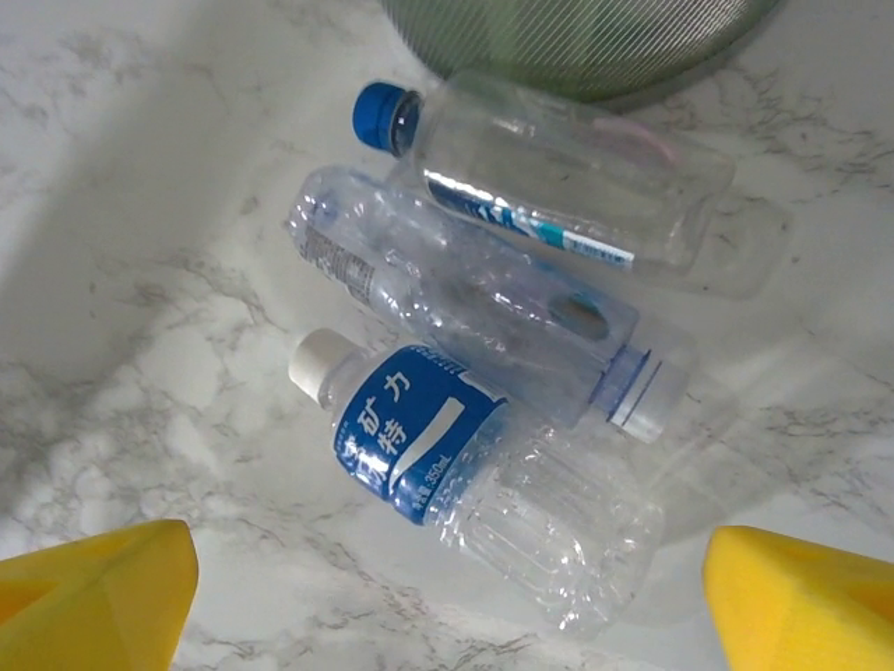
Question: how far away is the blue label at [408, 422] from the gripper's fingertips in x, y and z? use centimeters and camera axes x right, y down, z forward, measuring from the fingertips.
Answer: -1.5, -0.5, 11.0

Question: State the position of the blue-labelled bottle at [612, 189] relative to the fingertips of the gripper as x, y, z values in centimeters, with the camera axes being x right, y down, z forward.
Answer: 6.3, -9.4, 11.7

